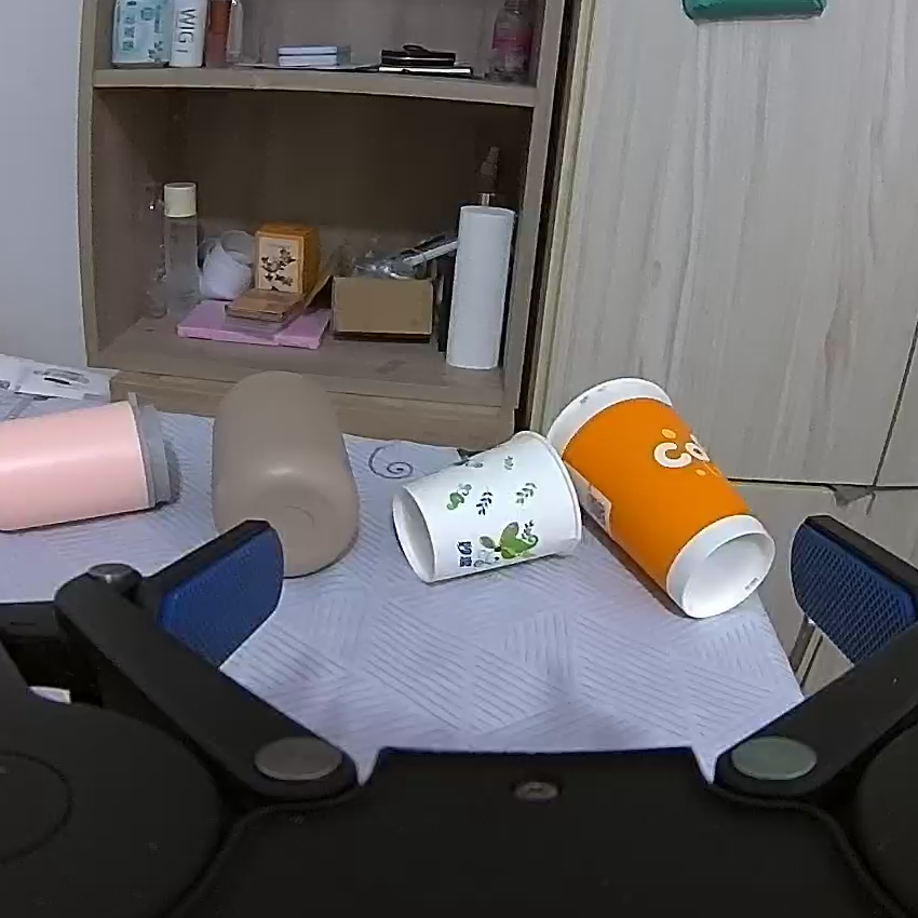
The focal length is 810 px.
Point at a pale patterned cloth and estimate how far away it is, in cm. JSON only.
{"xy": [547, 656], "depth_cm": 37.3}
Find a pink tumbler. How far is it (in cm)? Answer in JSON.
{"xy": [97, 461], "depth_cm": 39.4}
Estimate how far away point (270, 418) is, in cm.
41.8
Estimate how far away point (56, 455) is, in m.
0.384
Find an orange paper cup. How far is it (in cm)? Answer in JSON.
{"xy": [649, 485], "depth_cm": 43.1}
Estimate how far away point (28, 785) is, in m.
0.046
